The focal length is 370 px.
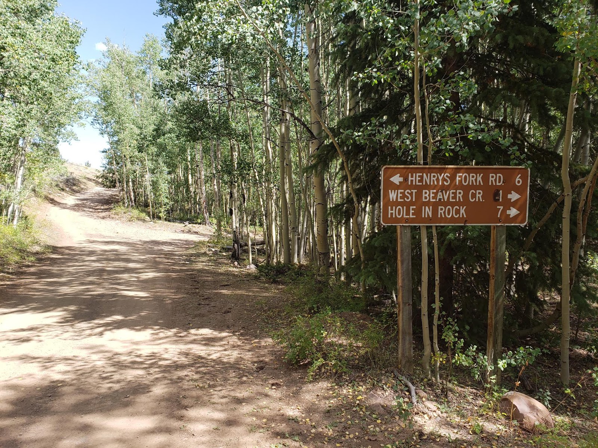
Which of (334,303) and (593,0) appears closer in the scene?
(593,0)

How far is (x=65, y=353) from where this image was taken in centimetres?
562

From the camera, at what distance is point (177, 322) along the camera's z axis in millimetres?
7379

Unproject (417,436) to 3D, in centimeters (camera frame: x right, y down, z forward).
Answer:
(111, 199, 351)

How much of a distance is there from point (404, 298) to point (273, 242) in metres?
10.4

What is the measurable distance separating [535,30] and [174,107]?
1232 centimetres

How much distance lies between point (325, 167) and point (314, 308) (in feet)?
9.22

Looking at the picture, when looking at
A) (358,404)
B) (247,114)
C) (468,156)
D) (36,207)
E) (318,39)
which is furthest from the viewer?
(36,207)

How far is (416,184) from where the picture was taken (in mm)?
3975

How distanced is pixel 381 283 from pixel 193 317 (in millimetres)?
4327

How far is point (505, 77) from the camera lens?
5238 millimetres

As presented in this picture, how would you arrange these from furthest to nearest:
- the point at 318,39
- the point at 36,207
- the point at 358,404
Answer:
the point at 36,207
the point at 318,39
the point at 358,404

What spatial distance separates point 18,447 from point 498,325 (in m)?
4.90

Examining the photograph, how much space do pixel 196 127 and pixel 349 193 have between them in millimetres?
6863

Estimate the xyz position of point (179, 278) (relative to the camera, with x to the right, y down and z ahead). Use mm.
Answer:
(-3794, 1734, 11867)

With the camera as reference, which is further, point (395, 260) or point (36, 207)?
point (36, 207)

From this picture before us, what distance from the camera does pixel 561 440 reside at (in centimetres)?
326

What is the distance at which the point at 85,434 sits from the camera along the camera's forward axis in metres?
3.48

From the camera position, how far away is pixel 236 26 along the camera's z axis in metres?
6.46

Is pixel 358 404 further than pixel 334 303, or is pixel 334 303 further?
pixel 334 303

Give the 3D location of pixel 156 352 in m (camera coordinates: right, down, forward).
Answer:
(-2.17, 1.97, 5.72)

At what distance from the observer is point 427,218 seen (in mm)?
3959

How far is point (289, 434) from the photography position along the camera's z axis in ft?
11.7
